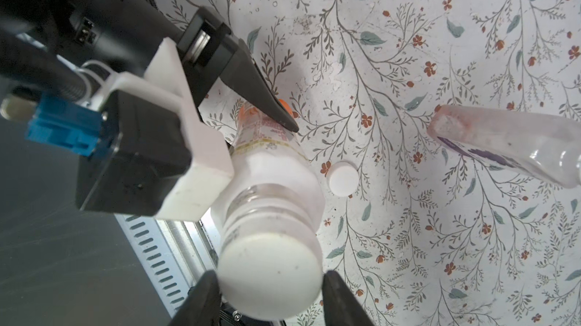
Q: If you scatter-plot the objects' pixel coordinates on matplotlib's default y-up axes without inverting them, which of the orange-label bottle at (276, 183) or the white cap at (270, 265) is plotted lower?
A: the orange-label bottle
Q: Which direction, right or left, would a camera pan that heads away from the purple-label bottle at (515, 149)?
A: left
Q: If the arm slides the purple-label bottle at (515, 149) to the right in the image, does that move it toward or away from the white cap at (270, 265)?
A: away from
